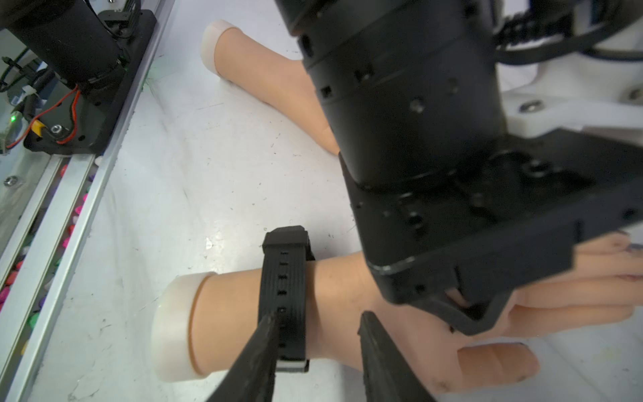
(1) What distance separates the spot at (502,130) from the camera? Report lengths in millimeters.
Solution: 70 mm
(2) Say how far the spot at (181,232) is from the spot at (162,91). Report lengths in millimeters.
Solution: 160 mm
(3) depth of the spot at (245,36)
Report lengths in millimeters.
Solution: 216 mm
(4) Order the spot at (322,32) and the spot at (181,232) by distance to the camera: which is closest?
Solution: the spot at (322,32)
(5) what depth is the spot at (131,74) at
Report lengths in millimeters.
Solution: 253 mm
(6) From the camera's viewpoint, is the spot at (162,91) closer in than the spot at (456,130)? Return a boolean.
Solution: false
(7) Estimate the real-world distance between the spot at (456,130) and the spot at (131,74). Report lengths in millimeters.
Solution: 331 mm
